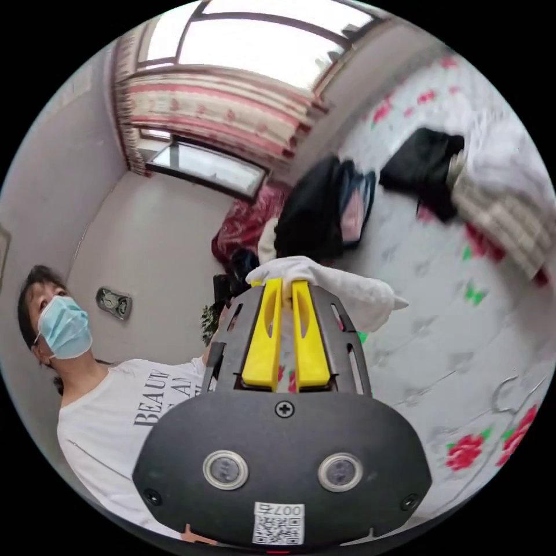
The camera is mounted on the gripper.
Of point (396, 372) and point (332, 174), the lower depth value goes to point (396, 372).
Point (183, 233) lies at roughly 177.1 cm from the camera.
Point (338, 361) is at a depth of 6.3 cm.
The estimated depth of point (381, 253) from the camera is 49.5 cm.
